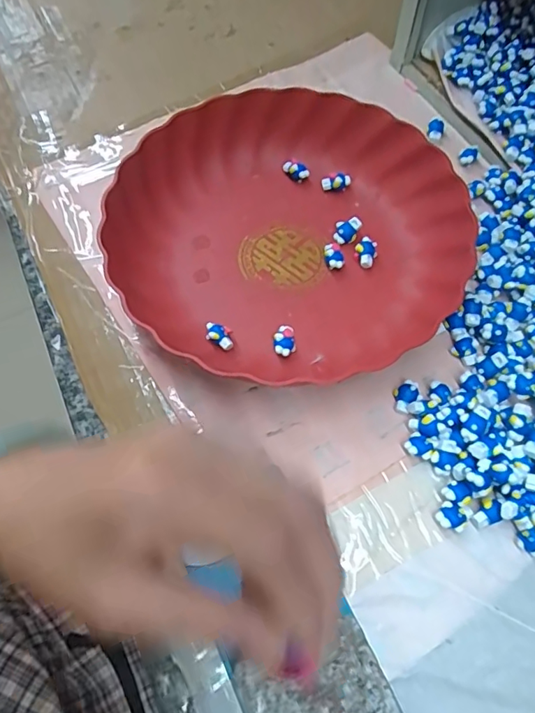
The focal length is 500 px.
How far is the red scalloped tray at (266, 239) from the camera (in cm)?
36.6
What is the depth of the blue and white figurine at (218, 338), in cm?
34.0
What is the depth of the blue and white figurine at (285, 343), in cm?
33.9
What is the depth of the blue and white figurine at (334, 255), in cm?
37.1
